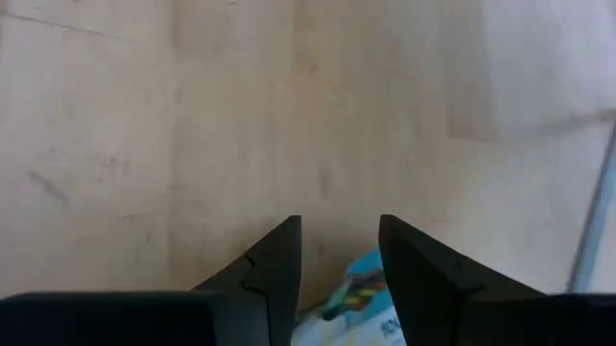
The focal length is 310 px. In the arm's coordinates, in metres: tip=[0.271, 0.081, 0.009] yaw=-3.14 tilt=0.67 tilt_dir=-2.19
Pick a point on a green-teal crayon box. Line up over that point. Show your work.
Green-teal crayon box: pixel (358, 294)
Going straight down, the gripper lands at: (316, 227)
Error right in the image ≈ 0.009 m
Error up in the image ≈ -0.024 m
Image right, in the arm's axes = (cos(yaw), sin(yaw)) = (cos(-3.14), sin(-3.14)) = (-1.000, -0.002)
Image up, in the arm's axes = (-sin(yaw), cos(yaw)) = (0.002, -1.000)
Move = error right * image right + error up * image up = 0.009 * (-1.000, -0.002) + (-0.024) * (0.002, -1.000) = (-0.009, 0.024) m
Target = tip + move = (0.271, 0.081) + (-0.009, 0.024) = (0.262, 0.105) m
Distance to move = sqrt((-0.009)^2 + 0.024^2) = 0.026 m
Already lined up (within 0.02 m)? 0.026 >= 0.02, so no
